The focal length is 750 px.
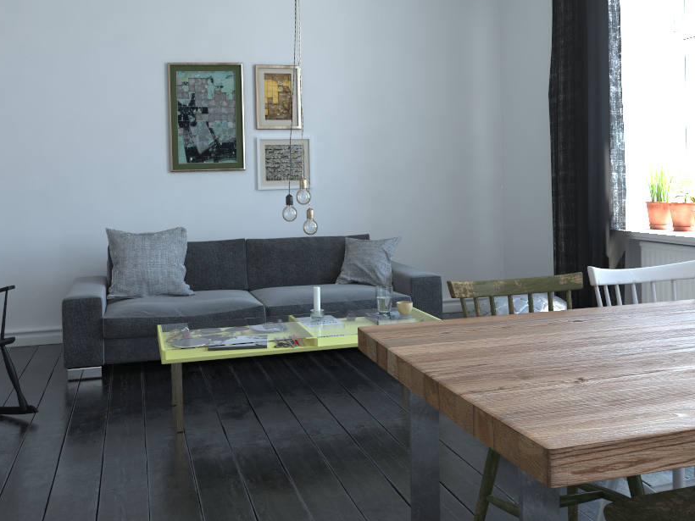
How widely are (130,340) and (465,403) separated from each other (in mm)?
3390

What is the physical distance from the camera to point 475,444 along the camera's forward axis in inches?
127

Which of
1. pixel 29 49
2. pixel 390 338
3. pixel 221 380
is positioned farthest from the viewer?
pixel 29 49

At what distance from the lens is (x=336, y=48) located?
19.0ft

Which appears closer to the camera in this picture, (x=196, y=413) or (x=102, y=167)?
(x=196, y=413)

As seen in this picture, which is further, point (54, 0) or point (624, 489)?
point (54, 0)

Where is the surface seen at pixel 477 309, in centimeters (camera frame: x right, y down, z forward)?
(39, 15, 227)

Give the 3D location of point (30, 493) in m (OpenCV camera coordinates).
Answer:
(-1.17, 0.85, 2.85)

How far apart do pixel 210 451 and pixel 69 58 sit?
337 cm

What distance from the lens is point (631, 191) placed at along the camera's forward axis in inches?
192

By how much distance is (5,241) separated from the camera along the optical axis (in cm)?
530

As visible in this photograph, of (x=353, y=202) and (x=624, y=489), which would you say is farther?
(x=353, y=202)

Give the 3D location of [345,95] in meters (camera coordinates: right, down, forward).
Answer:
(-0.02, -1.32, 5.86)

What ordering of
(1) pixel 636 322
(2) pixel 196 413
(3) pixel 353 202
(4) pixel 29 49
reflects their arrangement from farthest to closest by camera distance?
(3) pixel 353 202 → (4) pixel 29 49 → (2) pixel 196 413 → (1) pixel 636 322

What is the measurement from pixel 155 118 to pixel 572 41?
303 centimetres

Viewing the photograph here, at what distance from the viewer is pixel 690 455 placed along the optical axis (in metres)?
1.24

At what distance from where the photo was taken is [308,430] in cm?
346

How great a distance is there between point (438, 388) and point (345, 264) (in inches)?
153

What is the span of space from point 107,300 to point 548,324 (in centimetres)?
369

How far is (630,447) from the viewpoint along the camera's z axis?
120cm

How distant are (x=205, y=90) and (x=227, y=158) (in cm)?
54

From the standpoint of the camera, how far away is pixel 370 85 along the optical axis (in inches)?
233

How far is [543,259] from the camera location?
227 inches
